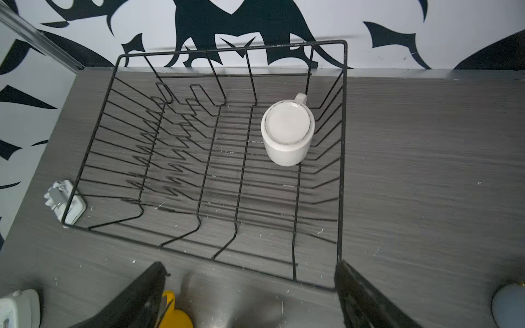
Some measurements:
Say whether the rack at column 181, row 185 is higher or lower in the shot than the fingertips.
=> In the shot, the rack at column 181, row 185 appears higher than the fingertips.
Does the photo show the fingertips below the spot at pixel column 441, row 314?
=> No.
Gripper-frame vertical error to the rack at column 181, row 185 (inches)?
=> It's 5.3 in down in the gripper's frame.
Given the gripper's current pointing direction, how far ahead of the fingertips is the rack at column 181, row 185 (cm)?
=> 28.9 cm from the fingertips.
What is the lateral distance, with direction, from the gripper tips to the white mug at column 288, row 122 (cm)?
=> I'd say 6.2 cm to the right.
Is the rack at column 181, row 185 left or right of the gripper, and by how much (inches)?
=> Just about 5.9 in to the left.
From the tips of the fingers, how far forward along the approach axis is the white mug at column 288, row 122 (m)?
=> 0.217 m more.
